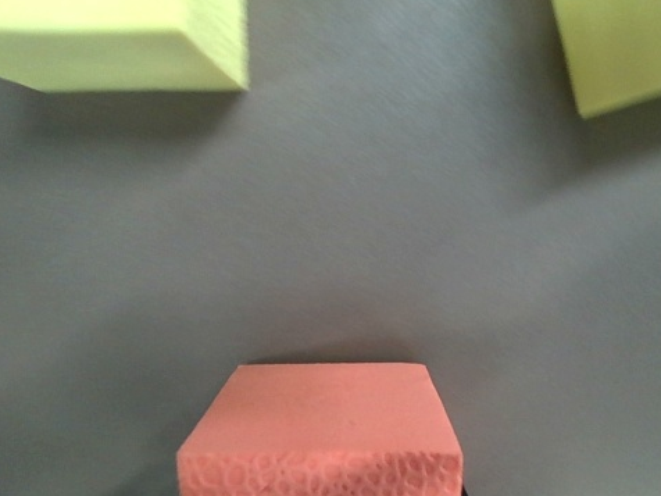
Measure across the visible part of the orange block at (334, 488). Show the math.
True size ≈ 6.0 cm
Endpoints: (179, 488), (460, 488)
Apparent size = 460 − 179 = 281 px
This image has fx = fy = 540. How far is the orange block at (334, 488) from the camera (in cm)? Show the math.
Distance from the camera = focal length × true size ÷ apparent size = 540 × 6.0 ÷ 281 = 11.5 cm
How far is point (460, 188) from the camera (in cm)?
16.4
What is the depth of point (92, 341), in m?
0.171
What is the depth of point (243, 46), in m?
0.157
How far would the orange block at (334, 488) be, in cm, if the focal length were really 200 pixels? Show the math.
Distance from the camera = focal length × true size ÷ apparent size = 200 × 6.0 ÷ 281 = 4.3 cm
